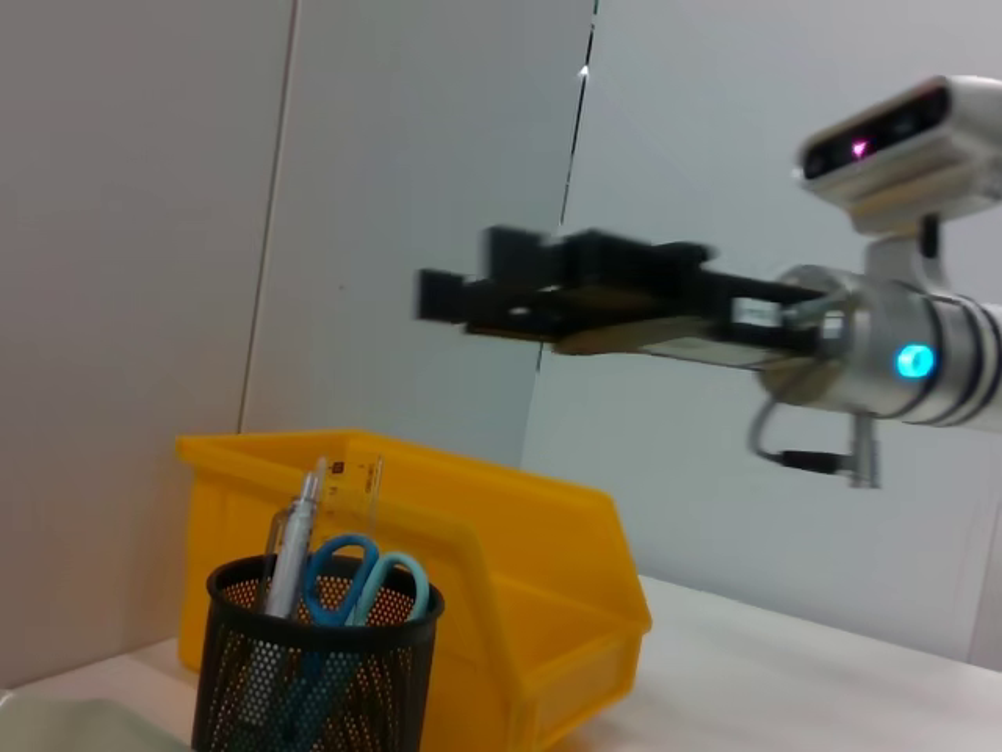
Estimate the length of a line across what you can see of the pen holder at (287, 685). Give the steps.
True size ≈ 7.6 cm
Opposite edges: (204, 651), (430, 673)
Size in the image = √((430 - 204)² + (673 - 651)²) = 227 px
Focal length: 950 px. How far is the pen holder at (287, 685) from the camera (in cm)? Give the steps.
Depth = focal length × true size / size in the image = 950 × 7.6 / 227 = 31.8 cm
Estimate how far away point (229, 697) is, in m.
0.31
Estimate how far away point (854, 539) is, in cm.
78.3
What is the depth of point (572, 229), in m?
0.89
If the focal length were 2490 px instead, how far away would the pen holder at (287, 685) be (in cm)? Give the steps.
Depth = focal length × true size / size in the image = 2490 × 7.6 / 227 = 83.4 cm
